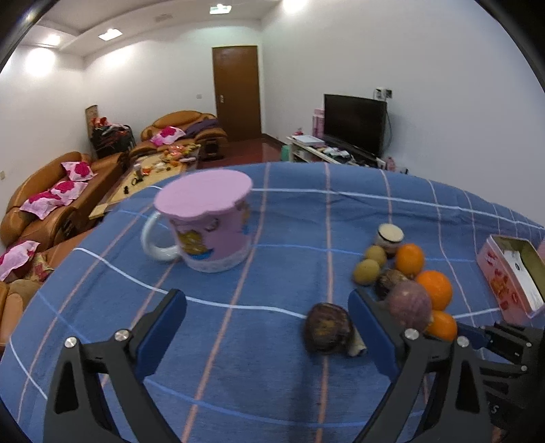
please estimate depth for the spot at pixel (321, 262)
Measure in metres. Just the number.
0.220
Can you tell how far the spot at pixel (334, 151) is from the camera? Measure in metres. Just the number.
1.640
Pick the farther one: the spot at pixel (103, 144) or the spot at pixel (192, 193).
spot at pixel (103, 144)
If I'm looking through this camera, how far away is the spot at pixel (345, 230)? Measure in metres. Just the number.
0.256
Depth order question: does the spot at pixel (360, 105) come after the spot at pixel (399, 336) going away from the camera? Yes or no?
Yes
